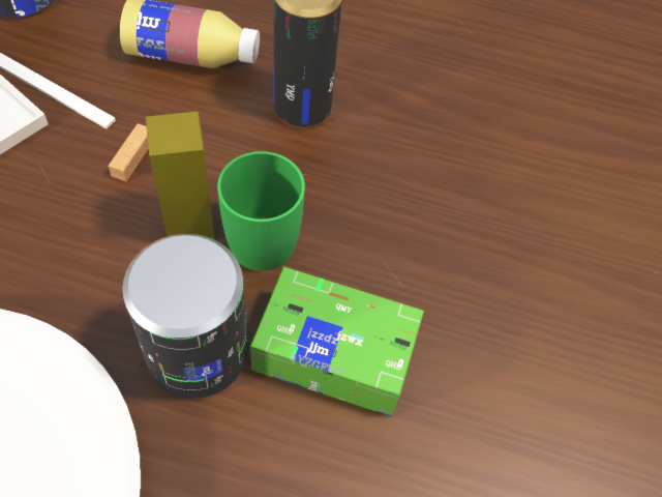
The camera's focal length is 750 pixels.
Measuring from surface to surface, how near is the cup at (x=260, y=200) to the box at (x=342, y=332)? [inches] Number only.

0.8

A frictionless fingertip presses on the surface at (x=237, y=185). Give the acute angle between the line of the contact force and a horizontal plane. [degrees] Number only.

2

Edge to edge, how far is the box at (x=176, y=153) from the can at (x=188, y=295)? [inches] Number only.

2.3

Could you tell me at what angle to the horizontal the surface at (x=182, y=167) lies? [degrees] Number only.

90

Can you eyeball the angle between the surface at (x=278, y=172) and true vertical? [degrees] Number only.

1

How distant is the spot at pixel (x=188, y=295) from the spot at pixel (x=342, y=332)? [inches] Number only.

4.7

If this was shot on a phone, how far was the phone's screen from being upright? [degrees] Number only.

58

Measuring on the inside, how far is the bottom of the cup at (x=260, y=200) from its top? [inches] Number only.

3.0

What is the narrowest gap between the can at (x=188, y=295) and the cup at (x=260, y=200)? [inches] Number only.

1.5

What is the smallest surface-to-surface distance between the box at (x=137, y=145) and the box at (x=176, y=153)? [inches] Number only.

1.8

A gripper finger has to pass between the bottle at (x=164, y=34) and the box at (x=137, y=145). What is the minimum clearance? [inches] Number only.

3.1

